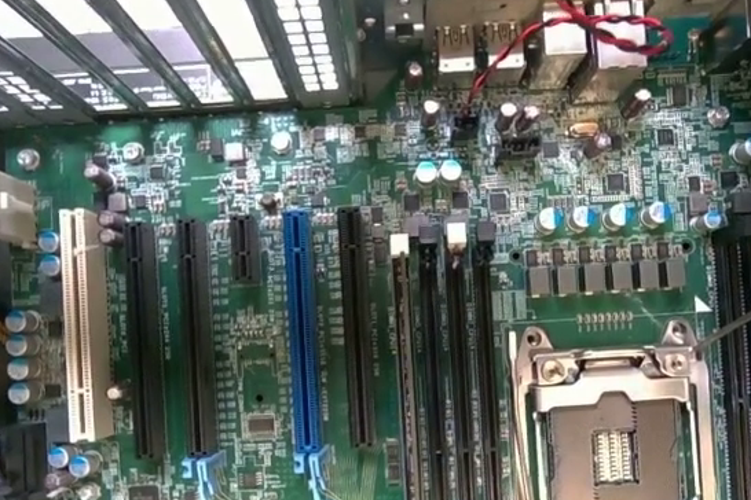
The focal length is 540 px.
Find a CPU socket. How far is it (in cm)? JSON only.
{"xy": [615, 453], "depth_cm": 20.6}
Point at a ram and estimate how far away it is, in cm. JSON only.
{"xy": [411, 447], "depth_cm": 20.6}
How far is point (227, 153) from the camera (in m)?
0.210
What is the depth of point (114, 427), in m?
0.210
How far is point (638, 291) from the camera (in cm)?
20.8
